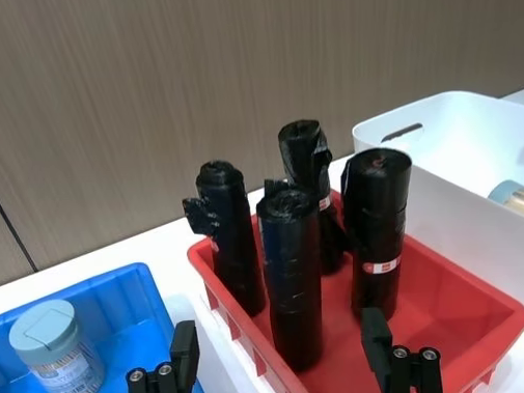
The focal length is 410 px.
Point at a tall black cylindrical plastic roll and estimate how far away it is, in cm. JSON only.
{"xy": [377, 173], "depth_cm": 30.2}
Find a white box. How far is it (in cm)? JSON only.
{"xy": [475, 141], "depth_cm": 53.6}
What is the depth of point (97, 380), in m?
0.353
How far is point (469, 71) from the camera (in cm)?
71.4
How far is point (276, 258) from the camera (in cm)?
28.0
